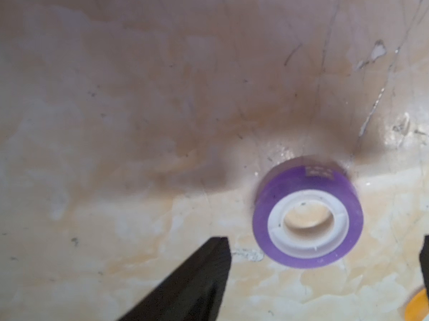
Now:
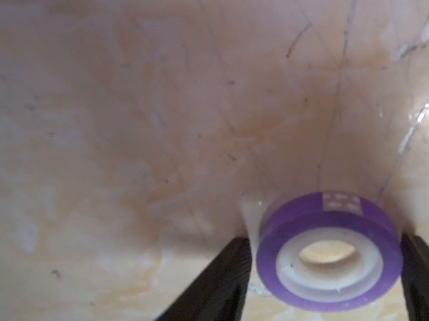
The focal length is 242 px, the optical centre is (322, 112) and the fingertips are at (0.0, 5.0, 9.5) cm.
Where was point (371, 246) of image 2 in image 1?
[341, 206]
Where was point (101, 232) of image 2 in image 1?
[124, 200]
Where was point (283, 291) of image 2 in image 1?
[272, 248]
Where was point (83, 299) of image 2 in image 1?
[94, 268]
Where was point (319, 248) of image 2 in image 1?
[300, 214]
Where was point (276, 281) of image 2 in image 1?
[267, 238]
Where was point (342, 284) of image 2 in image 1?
[318, 243]
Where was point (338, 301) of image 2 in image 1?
[315, 257]
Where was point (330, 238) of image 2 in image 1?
[310, 199]
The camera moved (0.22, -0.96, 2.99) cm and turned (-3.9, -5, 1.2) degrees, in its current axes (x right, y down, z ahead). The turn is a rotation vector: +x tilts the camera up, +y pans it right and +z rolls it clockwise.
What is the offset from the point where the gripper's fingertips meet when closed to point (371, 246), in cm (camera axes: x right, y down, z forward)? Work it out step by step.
Match in image 1: (341, 206)
Lens distortion: small
With the camera's turn undone = (341, 206) rotated by (3.9, 5, -1.2) degrees = (364, 188)
Disparity in y = 188 - 246 = -58 px
Pixels from centre = 188 - 112 = 76 px
Depth = (focal length · move down - pixels from centre · move ahead) / disparity = (242 · (-0.96) - 76 · 2.99) / (-58) = (-232.32 - 227.24) / (-58) = -459.56 / (-58) = 7.9 cm
Right of the camera ≈ 1.6 cm
Down from the camera ≈ 4.1 cm
From the fingertips = (right, down, depth) - fingertips = (1.6, 4.1, 7.9) - (0.0, 5.0, 9.5) = (1.6, -0.9, -1.6) cm
Would closing now pinch that exact spot? maybe
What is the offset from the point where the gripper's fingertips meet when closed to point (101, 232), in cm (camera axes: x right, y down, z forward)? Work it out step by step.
Match in image 1: (124, 200)
Lens distortion: small
With the camera's turn undone = (124, 200) rotated by (3.9, 5, -1.2) degrees = (162, 180)
Disparity in x = 162 - 101 = 61 px
Pixels from centre = 162 - 322 = -160 px
Depth = (focal length · move right - pixels from centre · move ahead) / disparity = (242 · 0.22 - (-160) · 2.99) / 61 = (53.24 - (-478.4)) / 61 = 531.64 / 61 = 8.7 cm
Right of the camera ≈ -8.0 cm
Down from the camera ≈ 4.1 cm
From the fingertips = (right, down, depth) - fingertips = (-8.0, 4.1, 8.7) - (0.0, 5.0, 9.5) = (-8.0, -0.9, -0.8) cm
Would closing now pinch that exact spot? no
